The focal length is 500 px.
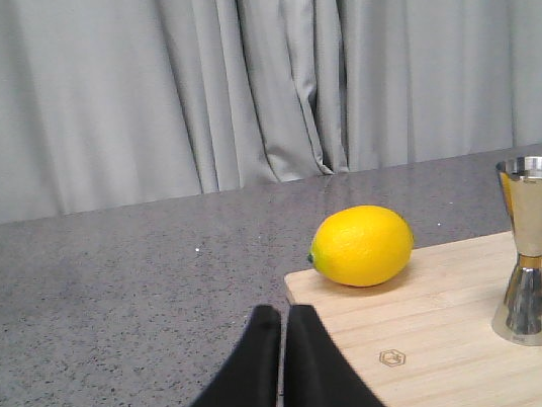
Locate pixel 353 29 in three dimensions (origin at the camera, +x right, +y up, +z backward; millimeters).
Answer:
(119, 251, -718)

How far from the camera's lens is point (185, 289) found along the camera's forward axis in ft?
1.576

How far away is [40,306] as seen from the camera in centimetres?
47.9

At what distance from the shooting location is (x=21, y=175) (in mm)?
698

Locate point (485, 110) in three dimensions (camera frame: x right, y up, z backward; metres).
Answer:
(0.350, 0.150, -0.805)

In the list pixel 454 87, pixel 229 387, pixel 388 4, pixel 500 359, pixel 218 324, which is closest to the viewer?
pixel 229 387

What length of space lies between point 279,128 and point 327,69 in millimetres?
109

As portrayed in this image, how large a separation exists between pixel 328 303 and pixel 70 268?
0.304 metres

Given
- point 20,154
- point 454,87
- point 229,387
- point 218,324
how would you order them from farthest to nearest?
point 454,87
point 20,154
point 218,324
point 229,387

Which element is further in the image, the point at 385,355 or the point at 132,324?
the point at 132,324

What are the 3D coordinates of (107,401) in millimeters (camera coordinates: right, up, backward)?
(-111, -134, -346)

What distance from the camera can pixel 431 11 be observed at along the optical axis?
74.6cm

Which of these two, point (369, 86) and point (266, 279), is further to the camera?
point (369, 86)

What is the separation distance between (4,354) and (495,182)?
23.90 inches

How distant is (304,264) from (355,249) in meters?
0.128

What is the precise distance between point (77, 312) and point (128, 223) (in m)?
0.217

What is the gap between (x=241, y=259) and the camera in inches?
20.87

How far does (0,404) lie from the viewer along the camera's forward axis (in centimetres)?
35.5

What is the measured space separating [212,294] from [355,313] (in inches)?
5.80

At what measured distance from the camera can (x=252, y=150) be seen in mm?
744

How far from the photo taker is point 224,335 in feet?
1.320

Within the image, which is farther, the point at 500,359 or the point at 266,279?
the point at 266,279

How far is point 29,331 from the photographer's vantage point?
439 millimetres
